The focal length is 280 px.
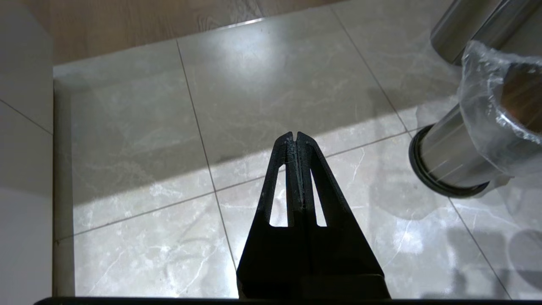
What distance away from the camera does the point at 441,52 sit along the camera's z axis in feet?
3.21

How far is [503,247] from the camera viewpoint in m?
0.71

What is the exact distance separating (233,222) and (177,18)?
33.04 inches

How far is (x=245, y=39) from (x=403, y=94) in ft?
1.94

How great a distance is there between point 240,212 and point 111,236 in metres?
0.34

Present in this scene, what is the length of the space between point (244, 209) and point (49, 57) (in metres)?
0.74

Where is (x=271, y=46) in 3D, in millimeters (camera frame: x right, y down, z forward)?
(1, -402, 1008)

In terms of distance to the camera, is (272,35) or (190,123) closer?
(190,123)

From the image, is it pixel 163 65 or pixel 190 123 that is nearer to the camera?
pixel 190 123

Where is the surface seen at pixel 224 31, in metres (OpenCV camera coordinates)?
(-0.174, -0.471, 1.039)

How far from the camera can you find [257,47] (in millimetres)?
1006

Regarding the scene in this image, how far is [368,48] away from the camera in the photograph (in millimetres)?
1009

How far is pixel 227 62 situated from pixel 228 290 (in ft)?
2.37

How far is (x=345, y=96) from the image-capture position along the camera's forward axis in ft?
3.00

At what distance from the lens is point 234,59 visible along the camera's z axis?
0.98 metres

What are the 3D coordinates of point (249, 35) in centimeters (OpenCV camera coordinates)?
(-8.0, -45.6, 103.4)

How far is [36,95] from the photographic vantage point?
0.71 m

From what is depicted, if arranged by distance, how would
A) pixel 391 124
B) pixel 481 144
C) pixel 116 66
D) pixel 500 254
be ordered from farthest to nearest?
pixel 116 66
pixel 391 124
pixel 500 254
pixel 481 144

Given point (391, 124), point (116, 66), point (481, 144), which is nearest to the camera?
point (481, 144)

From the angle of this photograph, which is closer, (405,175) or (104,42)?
(405,175)

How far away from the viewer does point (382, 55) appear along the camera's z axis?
99.4 cm

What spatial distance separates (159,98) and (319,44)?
59.9cm

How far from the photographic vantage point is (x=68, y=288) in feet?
2.18
